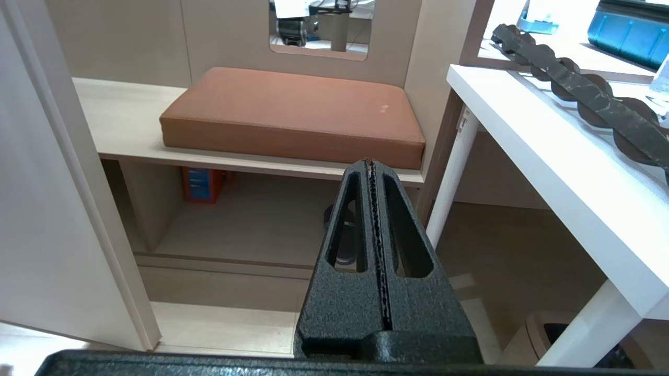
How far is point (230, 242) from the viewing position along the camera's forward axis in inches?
43.48

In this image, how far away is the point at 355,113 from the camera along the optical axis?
0.947 meters

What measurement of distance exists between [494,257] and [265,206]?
2.850 ft

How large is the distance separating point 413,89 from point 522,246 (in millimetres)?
768

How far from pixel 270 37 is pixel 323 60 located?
0.191 meters

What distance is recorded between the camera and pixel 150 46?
3.706ft

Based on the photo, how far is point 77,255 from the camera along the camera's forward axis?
66.2 centimetres

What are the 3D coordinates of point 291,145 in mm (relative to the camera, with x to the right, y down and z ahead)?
(-118, -120, 864)

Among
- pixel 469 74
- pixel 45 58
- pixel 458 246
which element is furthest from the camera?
pixel 458 246

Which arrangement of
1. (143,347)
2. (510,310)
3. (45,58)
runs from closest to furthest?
1. (45,58)
2. (143,347)
3. (510,310)

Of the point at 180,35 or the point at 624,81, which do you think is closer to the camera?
the point at 624,81

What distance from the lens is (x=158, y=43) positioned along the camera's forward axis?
3.685 feet

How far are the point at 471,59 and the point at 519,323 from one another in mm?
809

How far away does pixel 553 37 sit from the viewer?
101.5 centimetres

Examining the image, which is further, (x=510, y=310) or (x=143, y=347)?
(x=510, y=310)

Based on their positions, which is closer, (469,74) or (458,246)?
(469,74)

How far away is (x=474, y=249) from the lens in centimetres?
126.6

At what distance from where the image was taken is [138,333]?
0.808 m

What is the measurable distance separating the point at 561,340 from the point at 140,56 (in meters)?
1.370

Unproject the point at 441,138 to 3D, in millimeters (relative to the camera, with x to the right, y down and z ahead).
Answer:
(245, -126, 785)

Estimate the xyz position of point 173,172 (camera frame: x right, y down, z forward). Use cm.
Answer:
(-53.8, -6.6, 109.6)

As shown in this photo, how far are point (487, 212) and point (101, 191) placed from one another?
1387 mm

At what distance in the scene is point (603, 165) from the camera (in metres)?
0.369
